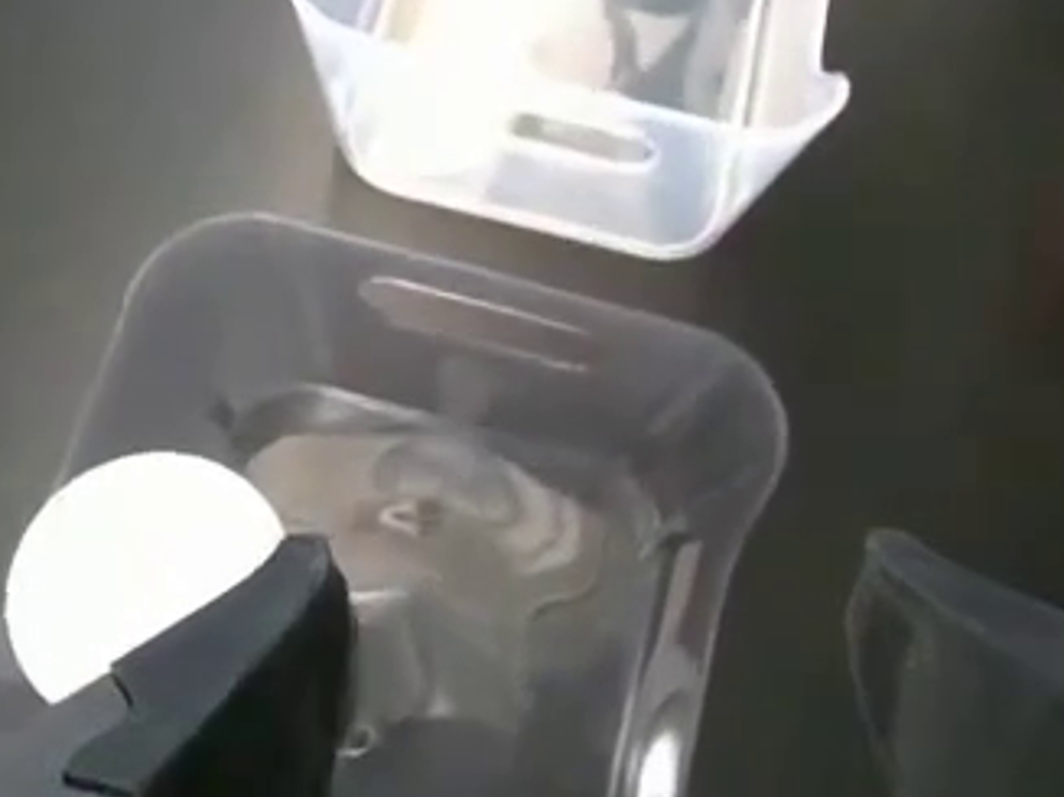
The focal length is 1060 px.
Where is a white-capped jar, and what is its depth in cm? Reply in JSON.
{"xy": [141, 567], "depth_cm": 17.4}
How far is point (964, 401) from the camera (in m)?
0.330
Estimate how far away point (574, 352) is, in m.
0.248
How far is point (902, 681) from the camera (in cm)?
9.2
